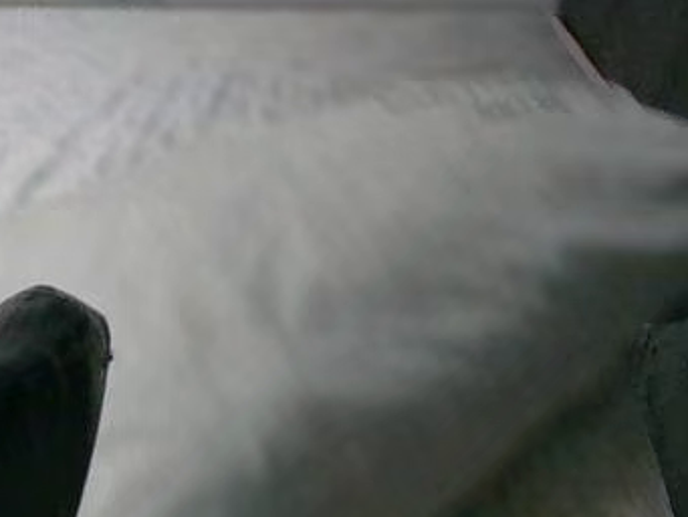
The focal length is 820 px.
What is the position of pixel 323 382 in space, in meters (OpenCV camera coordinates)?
(-0.009, 0.052, 0.340)

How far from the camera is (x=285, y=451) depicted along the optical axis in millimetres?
314

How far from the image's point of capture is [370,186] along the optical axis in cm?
44.5

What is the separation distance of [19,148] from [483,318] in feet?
2.249

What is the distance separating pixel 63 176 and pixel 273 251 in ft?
1.736

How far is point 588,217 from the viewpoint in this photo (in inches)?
18.91

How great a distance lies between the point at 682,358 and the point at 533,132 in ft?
1.463

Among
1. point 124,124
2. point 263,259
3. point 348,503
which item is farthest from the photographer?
point 124,124

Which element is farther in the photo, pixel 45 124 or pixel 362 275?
pixel 45 124

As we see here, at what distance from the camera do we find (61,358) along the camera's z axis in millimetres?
82

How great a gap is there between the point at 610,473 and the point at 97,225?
32.3cm

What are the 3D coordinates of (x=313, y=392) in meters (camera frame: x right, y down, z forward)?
(-0.013, 0.055, 0.335)

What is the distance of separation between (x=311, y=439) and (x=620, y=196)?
279 mm

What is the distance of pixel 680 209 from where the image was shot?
52.9 centimetres

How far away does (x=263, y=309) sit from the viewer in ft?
1.187

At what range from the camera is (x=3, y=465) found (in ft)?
0.221

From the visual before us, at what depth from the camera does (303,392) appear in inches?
13.12

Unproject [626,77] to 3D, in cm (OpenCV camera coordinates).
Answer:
(32.9, -21.0, 98.6)

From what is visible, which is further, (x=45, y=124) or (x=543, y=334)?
(x=45, y=124)

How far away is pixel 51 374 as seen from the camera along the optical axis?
0.078 meters

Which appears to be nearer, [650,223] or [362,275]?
[362,275]

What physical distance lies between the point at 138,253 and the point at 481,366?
0.173 meters

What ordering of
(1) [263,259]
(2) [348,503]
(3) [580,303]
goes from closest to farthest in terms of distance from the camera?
(2) [348,503], (1) [263,259], (3) [580,303]
